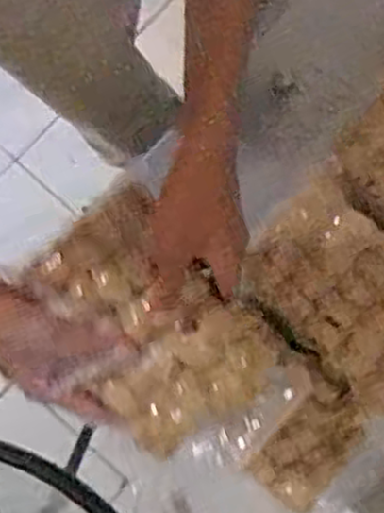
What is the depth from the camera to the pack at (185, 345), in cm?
57.2
